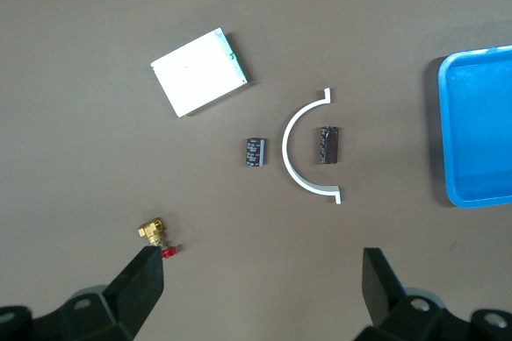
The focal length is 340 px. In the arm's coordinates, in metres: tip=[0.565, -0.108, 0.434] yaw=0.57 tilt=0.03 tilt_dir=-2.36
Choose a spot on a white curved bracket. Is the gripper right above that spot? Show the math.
White curved bracket: pixel (325, 190)
Where the gripper would land: (284, 151)
Error right in the picture ~ 0.069 m
Error up in the picture ~ -0.070 m
Picture right, in the arm's axes = (cos(yaw), sin(yaw)) = (cos(0.57), sin(0.57)) = (0.842, 0.540)
Picture up, in the arm's axes = (-sin(yaw), cos(yaw)) = (-0.540, 0.842)
Move = error right * picture right + error up * picture up = 0.069 * (0.842, 0.540) + (-0.070) * (-0.540, 0.842) = (0.096, -0.022) m
Goal = tip + move = (0.565, -0.108) + (0.096, -0.022) = (0.661, -0.130) m
Distance to move = sqrt(0.096**2 + (-0.022)**2) = 0.098 m
Lined up (within 0.02 m)? 0.098 >= 0.02, so no
